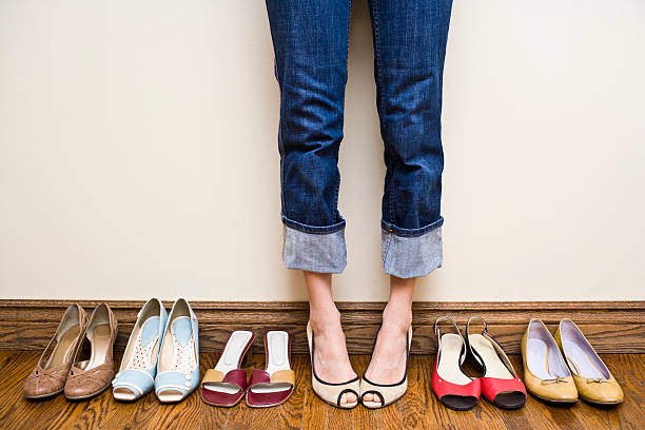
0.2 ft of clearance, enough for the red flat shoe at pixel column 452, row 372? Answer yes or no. No.
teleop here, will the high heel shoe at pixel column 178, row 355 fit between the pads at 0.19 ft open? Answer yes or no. No.
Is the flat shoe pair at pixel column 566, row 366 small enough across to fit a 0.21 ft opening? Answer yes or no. No.
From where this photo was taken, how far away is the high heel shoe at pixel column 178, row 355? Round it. Measured from the camera, the high heel shoe at pixel column 178, row 355 is 4 ft away.
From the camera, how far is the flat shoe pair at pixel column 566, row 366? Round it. The flat shoe pair at pixel column 566, row 366 has a depth from the camera of 4 ft.
